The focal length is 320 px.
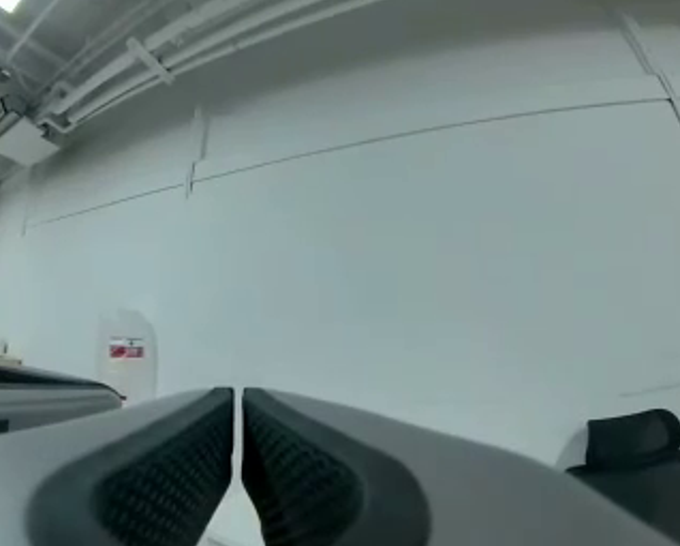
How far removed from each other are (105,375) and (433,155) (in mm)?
1892

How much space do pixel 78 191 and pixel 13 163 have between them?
2204mm

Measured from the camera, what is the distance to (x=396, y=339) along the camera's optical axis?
129.3 cm

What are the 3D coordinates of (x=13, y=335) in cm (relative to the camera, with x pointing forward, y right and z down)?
(213.7, -311.4, 76.8)

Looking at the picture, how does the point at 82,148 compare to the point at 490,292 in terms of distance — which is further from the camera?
the point at 82,148

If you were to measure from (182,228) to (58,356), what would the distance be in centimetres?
154.3

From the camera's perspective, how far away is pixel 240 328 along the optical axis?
4.878 feet

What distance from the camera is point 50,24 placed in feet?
5.015

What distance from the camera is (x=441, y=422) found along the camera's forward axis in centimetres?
117.7

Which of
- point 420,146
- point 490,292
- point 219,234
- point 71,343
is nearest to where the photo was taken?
point 490,292

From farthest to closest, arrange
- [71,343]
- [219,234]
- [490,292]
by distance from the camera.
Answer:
[71,343] > [219,234] > [490,292]

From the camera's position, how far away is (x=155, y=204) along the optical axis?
185.2 cm

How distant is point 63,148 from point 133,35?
1935mm

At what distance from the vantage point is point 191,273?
64.70 inches

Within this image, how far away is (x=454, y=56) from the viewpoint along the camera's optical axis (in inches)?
57.98

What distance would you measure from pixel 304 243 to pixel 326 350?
484 mm

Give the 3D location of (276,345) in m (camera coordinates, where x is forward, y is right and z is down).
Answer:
(1.420, -0.268, 0.326)

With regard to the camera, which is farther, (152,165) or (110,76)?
(152,165)

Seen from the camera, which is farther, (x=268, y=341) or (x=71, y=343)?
(x=71, y=343)

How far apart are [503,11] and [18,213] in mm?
5115

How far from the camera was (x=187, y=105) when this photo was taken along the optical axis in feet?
6.564

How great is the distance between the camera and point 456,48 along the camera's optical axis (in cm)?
148.2

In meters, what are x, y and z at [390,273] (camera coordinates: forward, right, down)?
(1.357, 0.203, 0.001)
